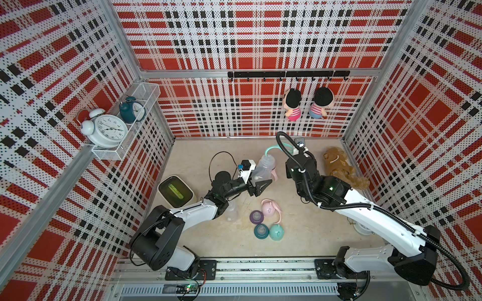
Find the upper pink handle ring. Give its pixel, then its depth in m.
(277, 206), 0.920 m
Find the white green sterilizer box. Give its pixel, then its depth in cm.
(177, 194), 91.8 cm
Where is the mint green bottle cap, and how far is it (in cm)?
(276, 232), 81.0 cm
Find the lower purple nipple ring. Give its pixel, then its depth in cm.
(256, 216), 87.9 cm
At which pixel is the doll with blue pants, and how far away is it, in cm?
(323, 96), 93.9 cm
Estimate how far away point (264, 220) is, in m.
0.877
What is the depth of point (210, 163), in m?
0.622
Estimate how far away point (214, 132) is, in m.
1.274
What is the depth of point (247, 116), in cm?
117.2
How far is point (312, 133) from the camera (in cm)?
126.3
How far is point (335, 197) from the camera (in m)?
0.462
